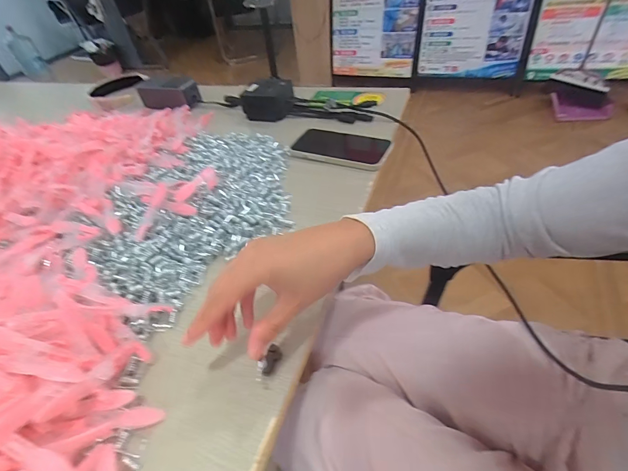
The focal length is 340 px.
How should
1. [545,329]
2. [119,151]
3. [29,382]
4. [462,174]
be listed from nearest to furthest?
[29,382] < [545,329] < [119,151] < [462,174]

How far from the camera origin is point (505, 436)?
0.389 meters

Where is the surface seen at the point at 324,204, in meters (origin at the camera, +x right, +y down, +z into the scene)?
(0.012, -0.039, 0.430)

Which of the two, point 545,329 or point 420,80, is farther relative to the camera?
point 420,80

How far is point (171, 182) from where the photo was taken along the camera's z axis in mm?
463

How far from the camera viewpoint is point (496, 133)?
6.062 ft

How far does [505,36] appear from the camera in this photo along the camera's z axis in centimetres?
181.1

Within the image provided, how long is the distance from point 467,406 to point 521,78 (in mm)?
2086

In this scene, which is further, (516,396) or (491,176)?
(491,176)

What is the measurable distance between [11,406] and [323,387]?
23.9 centimetres

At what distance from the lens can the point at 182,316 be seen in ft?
1.104

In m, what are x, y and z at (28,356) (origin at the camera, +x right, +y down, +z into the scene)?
(-0.214, 0.091, 0.251)

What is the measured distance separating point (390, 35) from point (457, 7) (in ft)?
1.262

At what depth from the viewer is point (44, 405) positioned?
233 mm

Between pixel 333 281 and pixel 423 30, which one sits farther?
pixel 423 30

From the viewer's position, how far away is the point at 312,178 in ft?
1.586

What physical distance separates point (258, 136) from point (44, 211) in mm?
320

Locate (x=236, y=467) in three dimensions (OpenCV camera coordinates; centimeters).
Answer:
(-5.5, 16.4, 24.0)

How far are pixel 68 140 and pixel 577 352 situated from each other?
779mm

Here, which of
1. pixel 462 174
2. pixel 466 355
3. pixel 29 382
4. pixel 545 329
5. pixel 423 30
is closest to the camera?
pixel 29 382

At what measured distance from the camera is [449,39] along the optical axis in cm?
192.4

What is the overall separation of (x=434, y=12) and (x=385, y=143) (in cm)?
185.8

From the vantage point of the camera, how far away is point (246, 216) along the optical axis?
40.9cm
